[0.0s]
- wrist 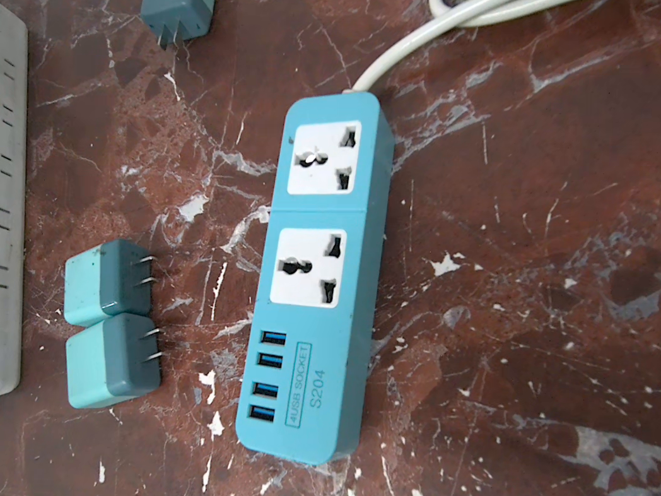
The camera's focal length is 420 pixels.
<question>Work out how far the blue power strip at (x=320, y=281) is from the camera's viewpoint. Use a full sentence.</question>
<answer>The blue power strip at (x=320, y=281) has a depth from the camera of 191 millimeters.</answer>
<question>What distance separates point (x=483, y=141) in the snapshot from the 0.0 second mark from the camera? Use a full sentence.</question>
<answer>The depth of point (x=483, y=141) in the snapshot from the 0.0 second mark is 215 millimeters.</answer>
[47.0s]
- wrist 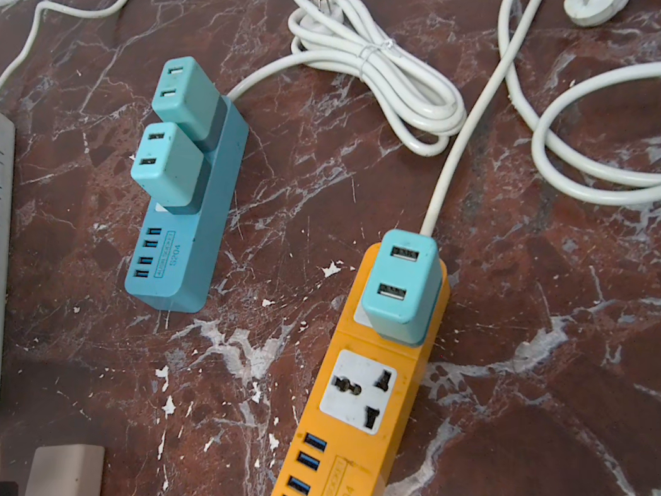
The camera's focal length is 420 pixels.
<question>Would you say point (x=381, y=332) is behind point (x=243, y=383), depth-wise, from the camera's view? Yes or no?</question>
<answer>no</answer>
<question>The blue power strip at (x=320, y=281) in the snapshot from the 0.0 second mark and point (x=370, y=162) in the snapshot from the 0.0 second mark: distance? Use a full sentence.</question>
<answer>Taking depth into account, the blue power strip at (x=320, y=281) in the snapshot from the 0.0 second mark and point (x=370, y=162) in the snapshot from the 0.0 second mark are 55 millimeters apart.</answer>
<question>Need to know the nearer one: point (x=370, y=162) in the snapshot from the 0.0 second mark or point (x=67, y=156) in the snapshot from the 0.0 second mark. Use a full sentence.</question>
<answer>Comparing how far point (x=370, y=162) in the snapshot from the 0.0 second mark and point (x=67, y=156) in the snapshot from the 0.0 second mark are from the camera, the nearer is point (x=370, y=162) in the snapshot from the 0.0 second mark.</answer>
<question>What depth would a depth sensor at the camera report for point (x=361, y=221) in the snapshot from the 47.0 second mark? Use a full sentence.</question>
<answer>The picture puts point (x=361, y=221) in the snapshot from the 47.0 second mark at a depth of 303 millimeters.</answer>
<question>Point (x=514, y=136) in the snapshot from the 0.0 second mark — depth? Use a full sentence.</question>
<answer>Seen from the camera, point (x=514, y=136) in the snapshot from the 0.0 second mark lies at a depth of 210 millimeters.</answer>
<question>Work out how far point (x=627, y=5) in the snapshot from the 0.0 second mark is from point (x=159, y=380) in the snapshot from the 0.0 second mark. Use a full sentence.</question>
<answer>The actual distance between point (x=627, y=5) in the snapshot from the 0.0 second mark and point (x=159, y=380) in the snapshot from the 0.0 second mark is close to 294 millimeters.</answer>
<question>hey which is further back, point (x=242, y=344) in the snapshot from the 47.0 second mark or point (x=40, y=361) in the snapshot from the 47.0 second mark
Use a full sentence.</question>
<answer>Of point (x=242, y=344) in the snapshot from the 47.0 second mark and point (x=40, y=361) in the snapshot from the 47.0 second mark, the one farther from the camera is point (x=40, y=361) in the snapshot from the 47.0 second mark.</answer>
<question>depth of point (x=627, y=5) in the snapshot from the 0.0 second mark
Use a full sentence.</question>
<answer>The z-distance from the camera to point (x=627, y=5) in the snapshot from the 0.0 second mark is 209 millimeters.</answer>
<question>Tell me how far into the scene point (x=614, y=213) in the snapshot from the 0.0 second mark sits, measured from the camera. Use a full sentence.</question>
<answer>Measured from the camera, point (x=614, y=213) in the snapshot from the 0.0 second mark is 186 millimeters away.</answer>
